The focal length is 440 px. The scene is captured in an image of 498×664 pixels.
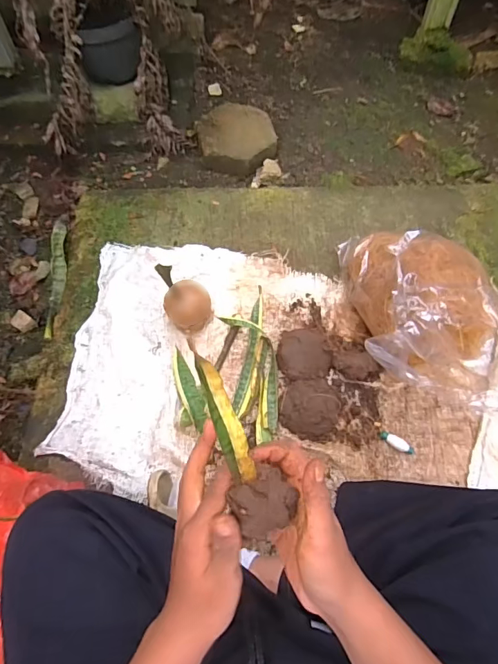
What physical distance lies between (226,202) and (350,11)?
0.959m

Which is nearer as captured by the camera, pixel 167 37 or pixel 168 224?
pixel 168 224

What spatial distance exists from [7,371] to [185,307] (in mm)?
374

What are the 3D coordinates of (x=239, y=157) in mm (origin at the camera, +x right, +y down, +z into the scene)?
(-23, -436, 1094)

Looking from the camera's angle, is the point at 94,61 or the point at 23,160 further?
the point at 23,160

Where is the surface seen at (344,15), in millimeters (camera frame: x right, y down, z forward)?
(320, -1056, 1462)

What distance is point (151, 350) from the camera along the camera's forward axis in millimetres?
865

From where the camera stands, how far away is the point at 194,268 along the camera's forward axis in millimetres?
949

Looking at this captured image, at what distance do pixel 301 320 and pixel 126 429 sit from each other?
398 mm

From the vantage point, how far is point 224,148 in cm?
110.5

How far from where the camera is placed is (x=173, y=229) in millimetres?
1019

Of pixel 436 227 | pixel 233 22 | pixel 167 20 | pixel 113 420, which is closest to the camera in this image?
pixel 113 420

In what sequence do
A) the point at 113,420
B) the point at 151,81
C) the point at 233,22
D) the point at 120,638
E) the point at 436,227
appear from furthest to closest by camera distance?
the point at 233,22 > the point at 151,81 > the point at 436,227 > the point at 113,420 > the point at 120,638

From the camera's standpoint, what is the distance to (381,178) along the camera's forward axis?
3.678 feet

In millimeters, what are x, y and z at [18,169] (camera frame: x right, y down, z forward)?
(-621, -437, 1181)

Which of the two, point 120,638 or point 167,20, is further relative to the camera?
point 167,20

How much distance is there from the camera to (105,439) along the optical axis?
2.570 feet

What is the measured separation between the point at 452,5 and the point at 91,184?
42.23 inches

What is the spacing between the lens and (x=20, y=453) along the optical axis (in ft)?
2.558

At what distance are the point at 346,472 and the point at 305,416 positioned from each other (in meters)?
0.117

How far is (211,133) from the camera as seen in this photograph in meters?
1.117

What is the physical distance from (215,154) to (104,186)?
0.962 feet

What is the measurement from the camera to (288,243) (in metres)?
0.996
